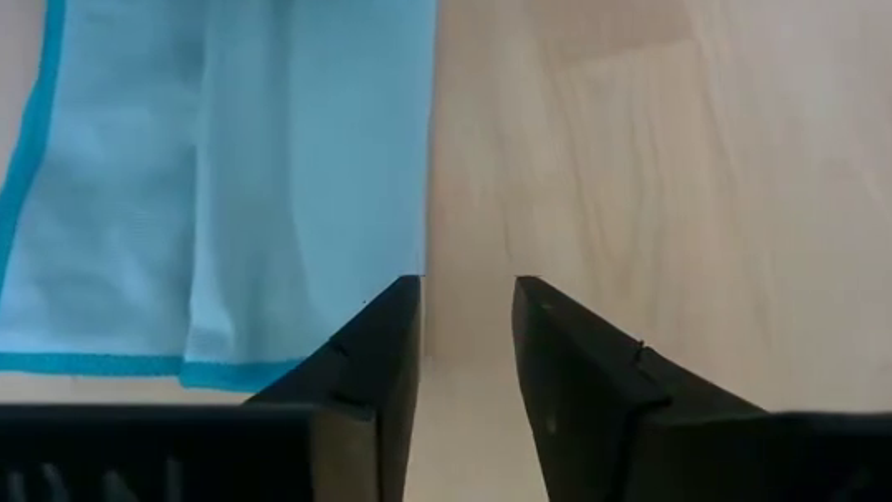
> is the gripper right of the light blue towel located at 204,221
yes
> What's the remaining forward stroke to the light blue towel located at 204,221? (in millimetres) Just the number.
52
